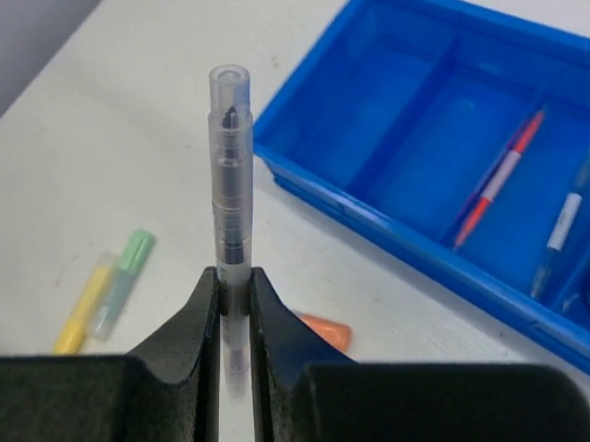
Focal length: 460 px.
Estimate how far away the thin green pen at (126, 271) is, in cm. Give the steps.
Actual span ≈ 11.6 cm
Opposite edges: (95, 337), (146, 232)
Span in the image = √((146 - 95)² + (337 - 232)²) = 117 px
Distance = focal length · actual span / span in the image = 460 · 11.6 / 117 = 45.6 cm
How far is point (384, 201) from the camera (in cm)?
41.6
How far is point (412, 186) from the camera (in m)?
0.413
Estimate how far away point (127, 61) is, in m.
0.591
